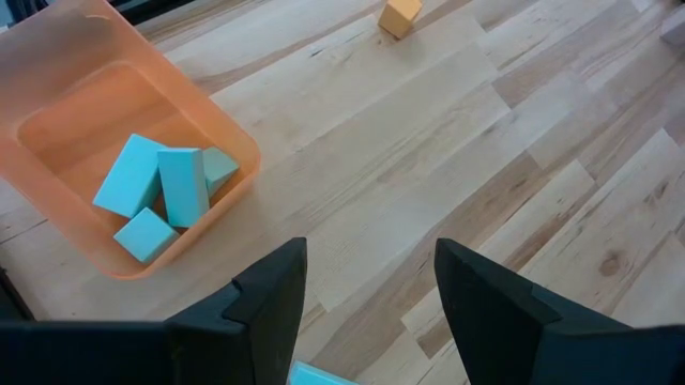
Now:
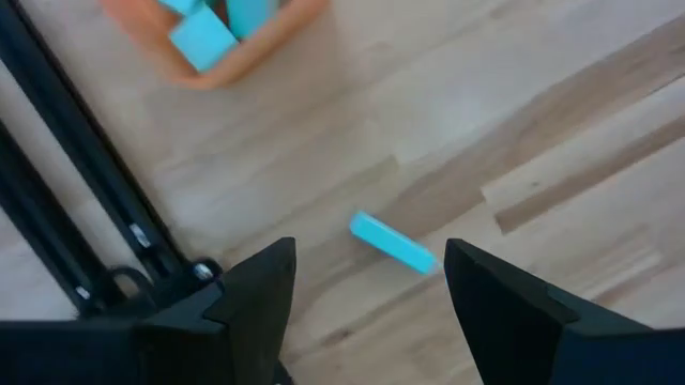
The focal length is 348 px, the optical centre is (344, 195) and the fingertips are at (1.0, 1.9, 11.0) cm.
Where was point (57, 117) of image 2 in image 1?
out of view
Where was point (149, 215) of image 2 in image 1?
out of view
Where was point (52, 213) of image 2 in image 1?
out of view
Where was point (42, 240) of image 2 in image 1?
out of view
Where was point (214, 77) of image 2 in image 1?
[156, 264]
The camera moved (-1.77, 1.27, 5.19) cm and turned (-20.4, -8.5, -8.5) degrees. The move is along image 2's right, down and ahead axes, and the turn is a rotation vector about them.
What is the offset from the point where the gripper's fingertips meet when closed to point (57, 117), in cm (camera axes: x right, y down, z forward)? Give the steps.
Match in image 1: out of view, so can't triangulate
Depth ≈ 22.3 cm
Right of the camera ≈ -18.7 cm
Down from the camera ≈ -5.1 cm
Offset = (right, down, depth) - fingertips = (-18.7, -5.1, 22.3) - (1.0, 1.9, 11.0) = (-19.7, -7.0, 11.3) cm
If I closed now, would that point be between the fingertips? no
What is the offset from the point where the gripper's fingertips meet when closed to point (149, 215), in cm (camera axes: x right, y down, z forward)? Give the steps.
Match in image 1: out of view, so can't triangulate
Depth ≈ 24.0 cm
Right of the camera ≈ -13.6 cm
Down from the camera ≈ 1.4 cm
Offset = (right, down, depth) - fingertips = (-13.6, 1.4, 24.0) - (1.0, 1.9, 11.0) = (-14.6, -0.5, 13.0) cm
If I closed now, would that point be between the fingertips? no
